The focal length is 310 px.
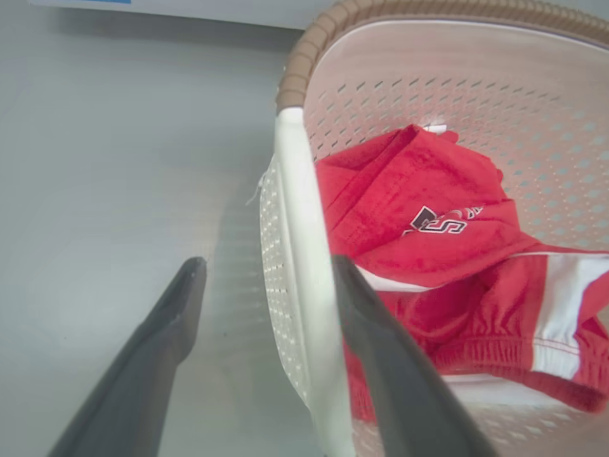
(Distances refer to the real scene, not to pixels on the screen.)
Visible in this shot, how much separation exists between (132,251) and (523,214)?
1.092 feet

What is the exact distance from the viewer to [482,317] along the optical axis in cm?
18.0

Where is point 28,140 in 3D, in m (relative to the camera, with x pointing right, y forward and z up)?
(-0.211, 0.217, 0.068)

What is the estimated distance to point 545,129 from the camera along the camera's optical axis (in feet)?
0.86

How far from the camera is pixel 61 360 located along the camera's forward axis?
0.20 m

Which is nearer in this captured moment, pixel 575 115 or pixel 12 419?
pixel 12 419

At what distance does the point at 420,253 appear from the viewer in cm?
19.9

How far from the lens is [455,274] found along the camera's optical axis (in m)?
0.19

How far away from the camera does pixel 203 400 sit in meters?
0.22

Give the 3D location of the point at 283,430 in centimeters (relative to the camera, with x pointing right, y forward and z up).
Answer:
(-1.6, 23.2, -15.7)

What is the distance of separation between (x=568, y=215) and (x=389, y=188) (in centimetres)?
16.9

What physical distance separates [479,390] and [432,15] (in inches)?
8.29

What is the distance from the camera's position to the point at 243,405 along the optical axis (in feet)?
0.76

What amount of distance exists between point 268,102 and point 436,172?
0.531 ft

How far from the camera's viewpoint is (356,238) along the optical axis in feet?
0.69

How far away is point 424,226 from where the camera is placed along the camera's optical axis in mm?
204

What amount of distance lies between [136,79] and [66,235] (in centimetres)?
14.2

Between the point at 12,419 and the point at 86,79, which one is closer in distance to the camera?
the point at 12,419

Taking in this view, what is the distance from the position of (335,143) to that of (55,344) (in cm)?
24.6

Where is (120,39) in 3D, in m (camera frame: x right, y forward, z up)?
(-0.157, 0.255, 0.163)
